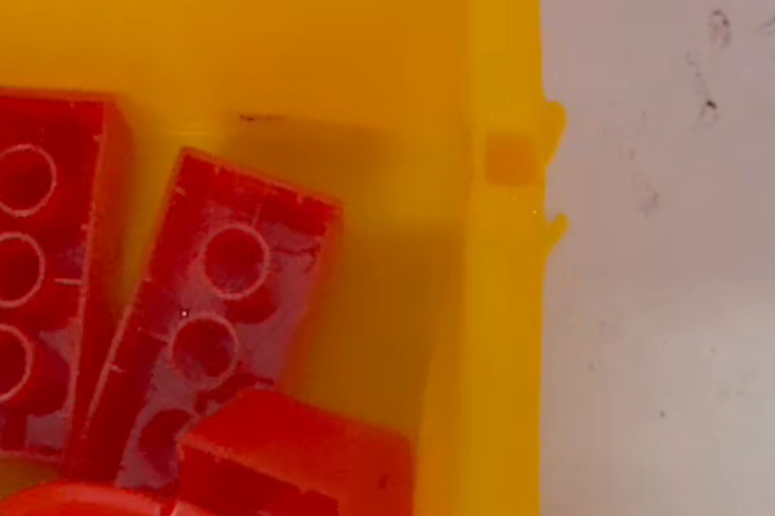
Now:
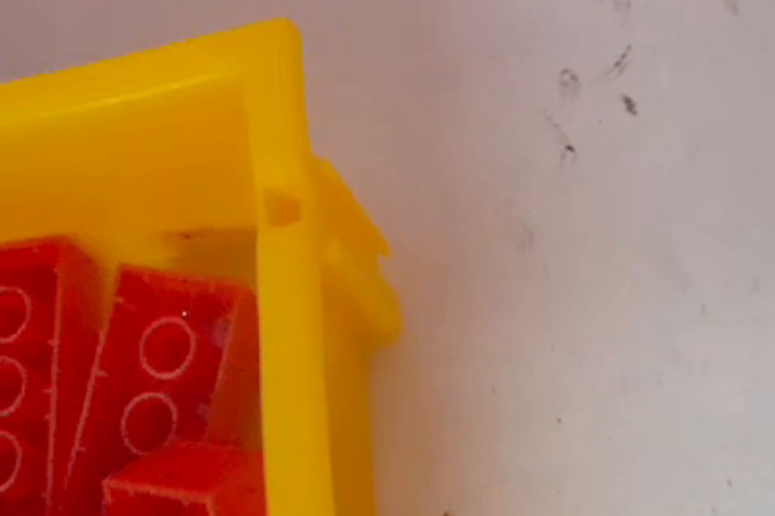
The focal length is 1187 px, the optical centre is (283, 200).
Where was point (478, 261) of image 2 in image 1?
[588, 212]
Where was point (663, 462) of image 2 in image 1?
[771, 479]
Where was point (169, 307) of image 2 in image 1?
[239, 210]
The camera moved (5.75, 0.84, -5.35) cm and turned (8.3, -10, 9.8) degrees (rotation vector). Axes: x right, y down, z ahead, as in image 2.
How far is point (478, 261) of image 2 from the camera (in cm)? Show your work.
Same point in image 1: (588, 212)
Lens distortion: small
Corrected for the turn = (588, 212) rotated by (-8.3, 10, -9.8) degrees = (838, 316)
Parallax in x = 838 - 478 = 360 px
Pixels from centre = 838 - 283 = 555 px
Depth = (focal length * move right - pixels from centre * move ahead) / parallax = (1187 * 5.75 - 555 * (-5.35)) / 360 = (6825.25 - (-2969.25)) / 360 = 9794.5 / 360 = 27.2 cm
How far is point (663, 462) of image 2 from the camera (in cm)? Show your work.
Same point in image 1: (771, 479)
Lens distortion: small, but non-square pixels can throw off triangulation
Depth by eye ≈ 24.5 cm
